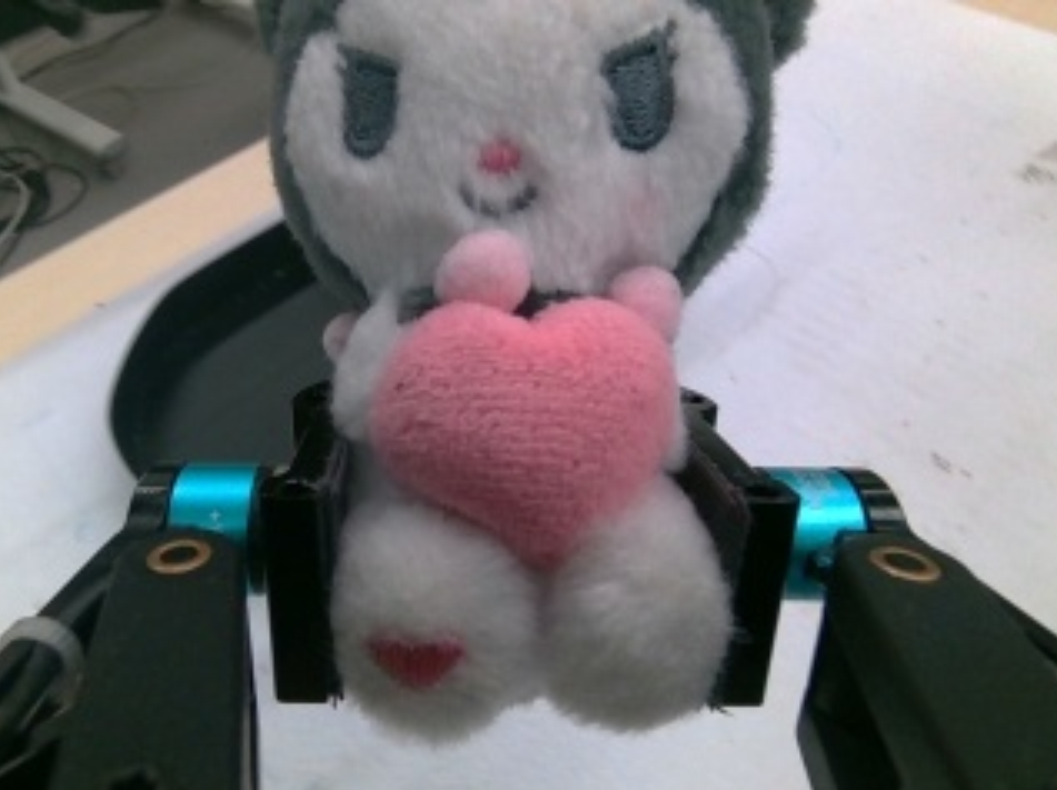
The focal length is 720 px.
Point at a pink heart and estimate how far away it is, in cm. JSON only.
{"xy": [521, 415], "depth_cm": 5.2}
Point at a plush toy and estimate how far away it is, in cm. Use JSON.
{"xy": [521, 141], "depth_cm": 6.1}
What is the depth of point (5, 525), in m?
0.306
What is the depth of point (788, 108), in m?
0.453
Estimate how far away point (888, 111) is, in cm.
44.8
